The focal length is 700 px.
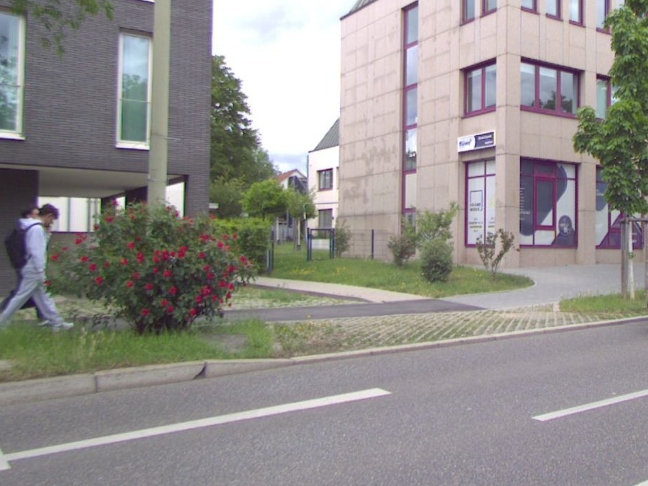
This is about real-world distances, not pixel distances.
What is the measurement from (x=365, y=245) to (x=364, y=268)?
935cm

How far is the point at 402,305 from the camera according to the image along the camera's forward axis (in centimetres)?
1450

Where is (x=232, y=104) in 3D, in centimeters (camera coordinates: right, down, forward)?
(-724, -1093, 5909)

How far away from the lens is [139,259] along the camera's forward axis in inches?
328

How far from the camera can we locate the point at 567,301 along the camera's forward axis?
45.0ft

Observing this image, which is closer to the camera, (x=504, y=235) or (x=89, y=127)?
(x=89, y=127)

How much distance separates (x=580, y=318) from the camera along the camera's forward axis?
1082 cm

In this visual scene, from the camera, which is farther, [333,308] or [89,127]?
[89,127]

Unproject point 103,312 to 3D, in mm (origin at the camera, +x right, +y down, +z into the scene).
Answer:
(-2635, 811, 9205)

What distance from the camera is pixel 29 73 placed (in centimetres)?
1646

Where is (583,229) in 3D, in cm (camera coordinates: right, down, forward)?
(934, -46, 2425)

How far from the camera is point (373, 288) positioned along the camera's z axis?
18.1m

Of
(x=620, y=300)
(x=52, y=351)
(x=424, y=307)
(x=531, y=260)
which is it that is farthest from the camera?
(x=531, y=260)

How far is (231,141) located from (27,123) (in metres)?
46.1

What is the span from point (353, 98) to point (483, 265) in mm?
13367

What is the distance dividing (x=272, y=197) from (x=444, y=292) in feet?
58.4

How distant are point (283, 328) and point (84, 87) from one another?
31.3 ft

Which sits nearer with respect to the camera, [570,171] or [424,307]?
[424,307]

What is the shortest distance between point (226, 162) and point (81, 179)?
41145mm

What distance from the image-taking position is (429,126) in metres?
26.6

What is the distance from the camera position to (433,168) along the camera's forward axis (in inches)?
1037

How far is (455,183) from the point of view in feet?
82.3

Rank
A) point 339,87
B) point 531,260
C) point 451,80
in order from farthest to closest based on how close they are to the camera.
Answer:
point 339,87 → point 451,80 → point 531,260
